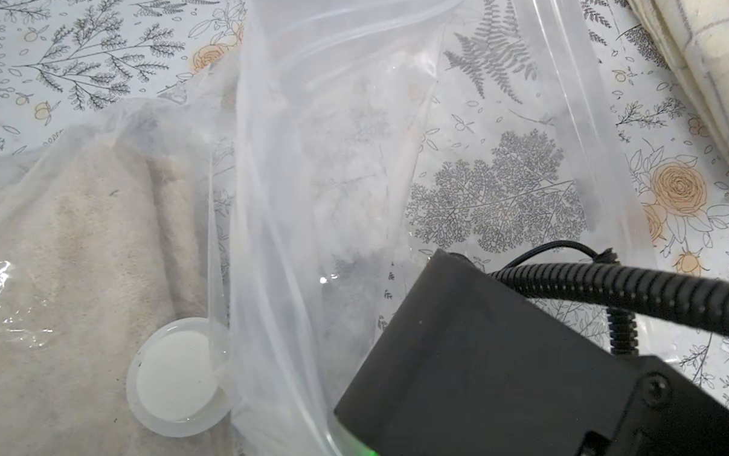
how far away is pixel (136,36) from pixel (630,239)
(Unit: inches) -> 15 inches
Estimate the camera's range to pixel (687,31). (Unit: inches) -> 10 inches
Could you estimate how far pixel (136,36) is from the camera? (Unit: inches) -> 14 inches
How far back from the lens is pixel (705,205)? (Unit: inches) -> 10 inches
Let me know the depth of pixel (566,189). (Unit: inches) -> 11 inches
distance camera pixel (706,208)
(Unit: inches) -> 10 inches
